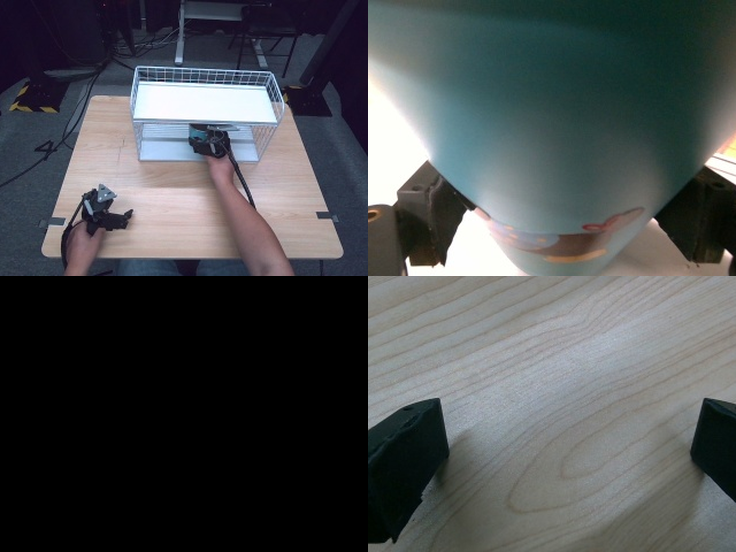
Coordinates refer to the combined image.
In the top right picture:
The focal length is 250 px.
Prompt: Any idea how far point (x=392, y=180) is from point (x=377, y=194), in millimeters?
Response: 14 mm

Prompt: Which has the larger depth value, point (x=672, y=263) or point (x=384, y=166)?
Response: point (x=384, y=166)

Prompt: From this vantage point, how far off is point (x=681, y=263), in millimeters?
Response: 149 mm

